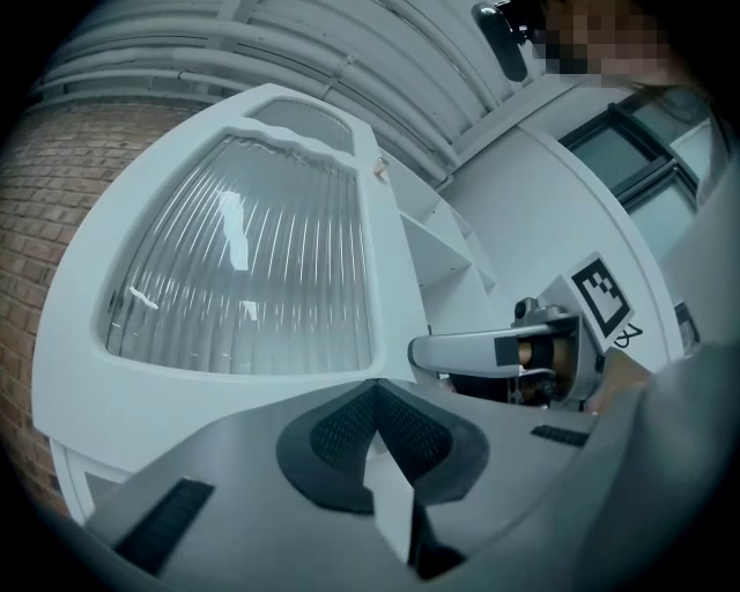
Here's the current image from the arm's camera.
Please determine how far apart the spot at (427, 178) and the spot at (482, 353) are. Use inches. About 55.5 in, straight-line.
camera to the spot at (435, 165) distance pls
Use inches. Around 40.1 in.
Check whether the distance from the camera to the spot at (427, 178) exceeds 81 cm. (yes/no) yes
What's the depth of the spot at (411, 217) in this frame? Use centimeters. Approximately 33.3 cm.
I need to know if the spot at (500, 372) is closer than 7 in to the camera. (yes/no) yes
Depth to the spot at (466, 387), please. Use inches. That's 5.5 in.
